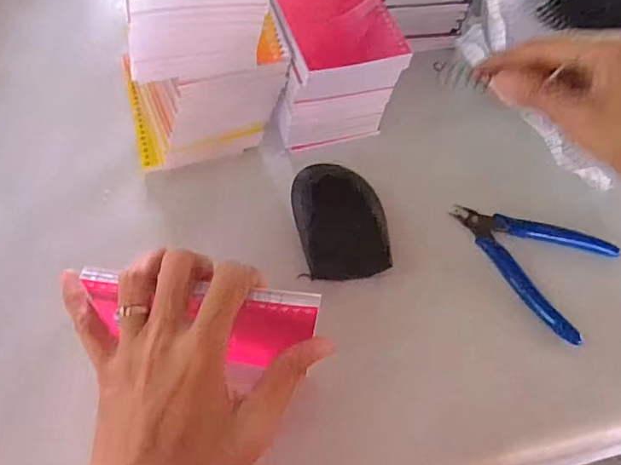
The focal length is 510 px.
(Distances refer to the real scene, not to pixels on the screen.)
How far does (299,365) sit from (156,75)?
20.6cm

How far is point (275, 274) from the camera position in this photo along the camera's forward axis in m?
0.367

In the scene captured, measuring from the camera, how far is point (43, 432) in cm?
32.2

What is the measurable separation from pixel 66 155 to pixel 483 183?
0.333m

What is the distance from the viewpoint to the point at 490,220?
38.8 cm

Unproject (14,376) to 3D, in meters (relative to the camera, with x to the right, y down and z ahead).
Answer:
(-0.183, 0.088, 0.322)

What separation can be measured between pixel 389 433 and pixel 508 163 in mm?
228

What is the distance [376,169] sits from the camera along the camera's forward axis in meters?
0.410

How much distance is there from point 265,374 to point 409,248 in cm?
15.5

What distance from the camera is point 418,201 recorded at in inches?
15.57

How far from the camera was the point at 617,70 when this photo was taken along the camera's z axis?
26.7 centimetres

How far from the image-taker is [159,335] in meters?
0.252

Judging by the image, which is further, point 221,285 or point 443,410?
point 443,410

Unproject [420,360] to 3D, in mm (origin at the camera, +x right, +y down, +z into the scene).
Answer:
(74, 85, 347)

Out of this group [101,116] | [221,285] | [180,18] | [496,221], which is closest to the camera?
[221,285]

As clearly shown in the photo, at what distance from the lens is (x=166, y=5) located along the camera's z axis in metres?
0.287

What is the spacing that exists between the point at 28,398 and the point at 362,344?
0.692ft

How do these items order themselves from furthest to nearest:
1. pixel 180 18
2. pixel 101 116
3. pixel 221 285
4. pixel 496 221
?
pixel 101 116 → pixel 496 221 → pixel 180 18 → pixel 221 285

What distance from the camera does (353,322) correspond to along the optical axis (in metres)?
0.350

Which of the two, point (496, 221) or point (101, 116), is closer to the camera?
point (496, 221)

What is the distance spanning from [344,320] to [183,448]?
143 millimetres

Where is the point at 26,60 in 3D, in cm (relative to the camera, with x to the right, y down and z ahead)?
(-26.7, -16.3, 47.4)

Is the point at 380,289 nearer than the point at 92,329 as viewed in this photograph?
No
